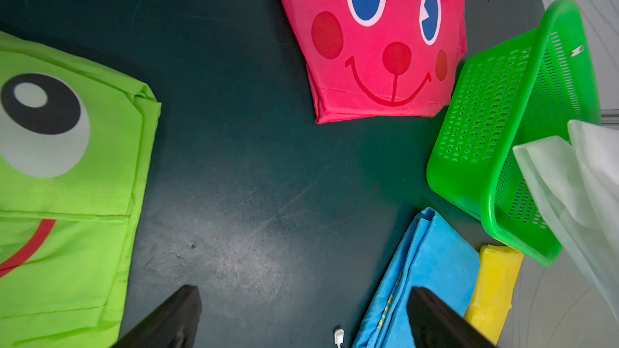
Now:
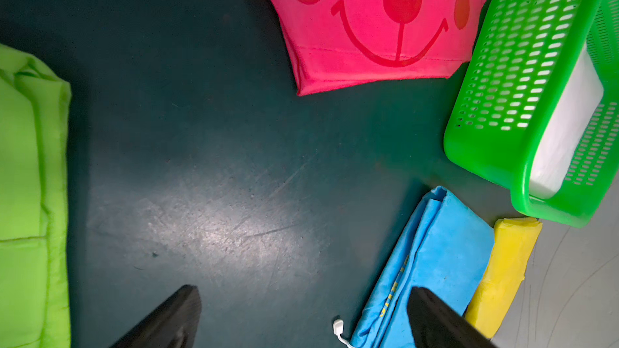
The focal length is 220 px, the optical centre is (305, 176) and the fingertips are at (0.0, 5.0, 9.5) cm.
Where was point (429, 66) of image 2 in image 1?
[417, 107]
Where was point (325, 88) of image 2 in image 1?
[337, 119]
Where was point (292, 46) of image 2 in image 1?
[315, 87]
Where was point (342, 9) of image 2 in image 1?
[352, 63]
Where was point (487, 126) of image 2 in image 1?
[460, 159]
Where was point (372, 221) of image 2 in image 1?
[370, 236]
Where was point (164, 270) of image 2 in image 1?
[199, 260]
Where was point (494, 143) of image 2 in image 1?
[466, 174]
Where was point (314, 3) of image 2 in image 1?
[333, 58]
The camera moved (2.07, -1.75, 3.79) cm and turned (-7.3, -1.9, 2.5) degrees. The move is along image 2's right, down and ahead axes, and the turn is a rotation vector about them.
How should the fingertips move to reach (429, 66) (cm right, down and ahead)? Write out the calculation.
Match in image 1: (417, 107)
Lens distortion: small
Without the rotation = (417, 107) rotated by (7.3, 1.9, -2.5) degrees = (429, 68)
Parallax in y = 68 - 66 = 2 px, too small to triangulate
Estimated depth ≈ 21.8 cm
Right of the camera ≈ 12.3 cm
Down from the camera ≈ -10.2 cm
From the fingertips = (right, down, depth) - fingertips = (12.3, -10.2, 21.8) - (0.0, 5.0, 9.5) = (12.3, -15.2, 12.3) cm
Would closing now pinch that exact spot? no
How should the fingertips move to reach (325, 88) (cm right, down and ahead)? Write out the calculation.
Match in image 1: (337, 119)
Lens distortion: small
Without the rotation = (337, 119) rotated by (7.3, 1.9, -2.5) degrees = (343, 86)
Parallax in x = 343 - 325 = 18 px
Pixels from centre = 343 - 305 = 38 px
Depth = (focal length * move right - pixels from centre * move ahead) / parallax = (220 * 2.07 - 38 * 3.79) / 18 = (455.4 - 144.02) / 18 = 311.38 / 18 = 17.3 cm
Right of the camera ≈ 1.6 cm
Down from the camera ≈ -6.5 cm
From the fingertips = (right, down, depth) - fingertips = (1.6, -6.5, 17.3) - (0.0, 5.0, 9.5) = (1.6, -11.5, 7.8) cm
Would closing now pinch that exact spot? no
